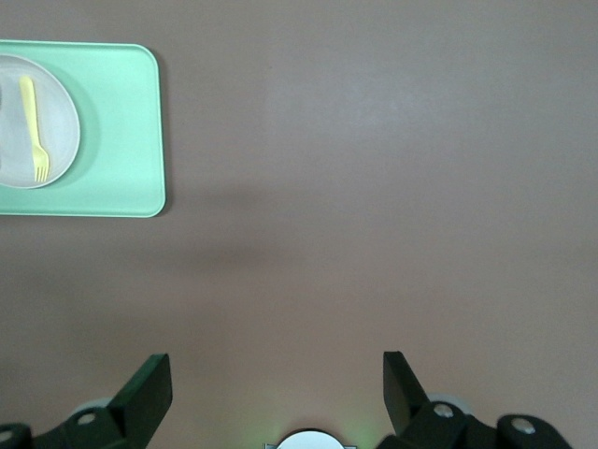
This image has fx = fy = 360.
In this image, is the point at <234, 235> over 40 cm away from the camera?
Yes.

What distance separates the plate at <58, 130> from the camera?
57.1 cm.

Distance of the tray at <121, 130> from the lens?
57.3 cm.

